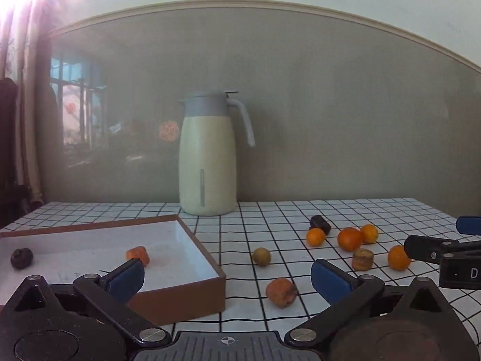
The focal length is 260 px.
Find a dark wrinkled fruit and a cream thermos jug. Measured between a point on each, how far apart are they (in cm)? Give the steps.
Dark wrinkled fruit: pixel (22, 256), depth ≈ 29.2 cm
Cream thermos jug: pixel (208, 143), depth ≈ 52.5 cm
Difference in the image plane ≈ 33.8 cm
Depth difference = 52.5 - 29.2 = 23.3 cm
Distance = sqrt(difference in the image plane^2 + depth difference^2) = sqrt(33.8^2 + 23.3^2) = 41.1 cm
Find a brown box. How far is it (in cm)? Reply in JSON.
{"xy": [173, 264], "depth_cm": 35.5}
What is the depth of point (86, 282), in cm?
8.6
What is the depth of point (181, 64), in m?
0.608
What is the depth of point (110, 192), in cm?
68.7
